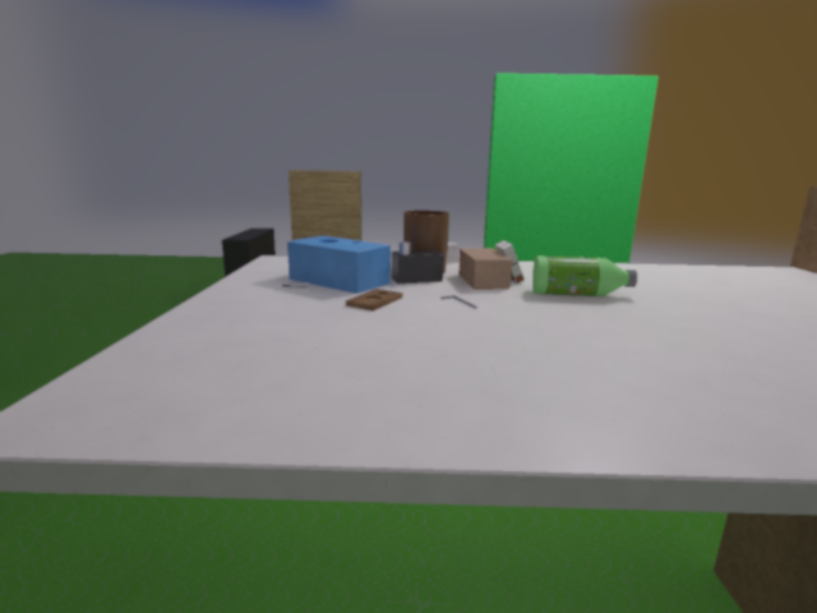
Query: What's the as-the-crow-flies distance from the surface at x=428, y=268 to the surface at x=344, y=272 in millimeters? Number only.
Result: 160
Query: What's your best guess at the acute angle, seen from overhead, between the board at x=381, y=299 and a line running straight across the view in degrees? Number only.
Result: 61
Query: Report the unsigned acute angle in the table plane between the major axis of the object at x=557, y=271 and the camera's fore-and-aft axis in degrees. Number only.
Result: 85
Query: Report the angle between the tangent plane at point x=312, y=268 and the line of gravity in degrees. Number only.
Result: 0
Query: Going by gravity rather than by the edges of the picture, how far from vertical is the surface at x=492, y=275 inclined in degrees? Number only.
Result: 0
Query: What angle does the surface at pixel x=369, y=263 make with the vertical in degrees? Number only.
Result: 0
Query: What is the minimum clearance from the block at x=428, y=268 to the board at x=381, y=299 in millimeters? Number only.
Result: 73
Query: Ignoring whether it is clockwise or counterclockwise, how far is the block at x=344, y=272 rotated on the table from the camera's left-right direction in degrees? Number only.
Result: 35
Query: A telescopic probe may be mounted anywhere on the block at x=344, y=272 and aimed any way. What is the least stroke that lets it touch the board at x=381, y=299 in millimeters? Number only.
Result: 22
